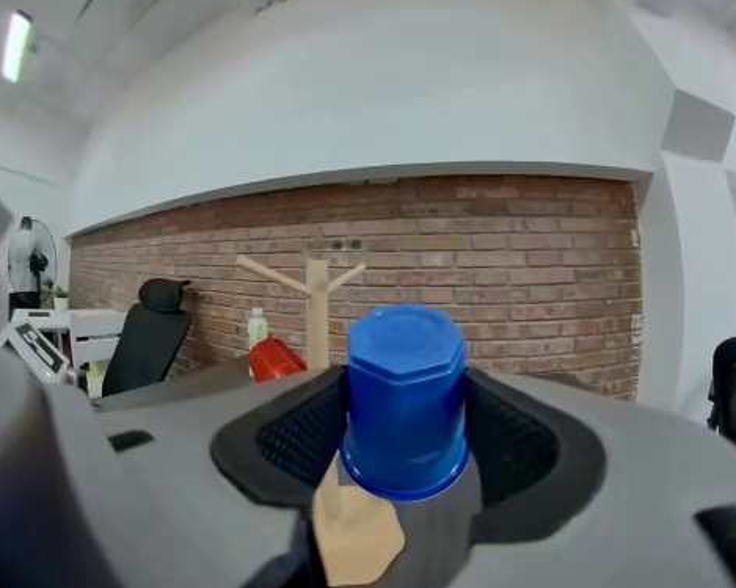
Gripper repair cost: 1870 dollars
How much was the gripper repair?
The gripper repair cost 1870 dollars.
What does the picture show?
It shows a wide-angle view of a gripper holding a blue cup near a wooden stand and a red cup, in a white room with a brick wall and a black office chair.
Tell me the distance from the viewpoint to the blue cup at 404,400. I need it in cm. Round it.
The blue cup at 404,400 sits about 9 centimetres away.
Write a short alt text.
A gripper holds an upside-down blue cup in front of a wooden stand, with a brick wall behind.
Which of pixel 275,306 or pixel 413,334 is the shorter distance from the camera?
Pixel 413,334, I think.
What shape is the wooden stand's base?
The wooden stand's base is a flat, irregular shape with a wavy edge.
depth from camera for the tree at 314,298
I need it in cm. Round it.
Its depth is about 23 centimetres.
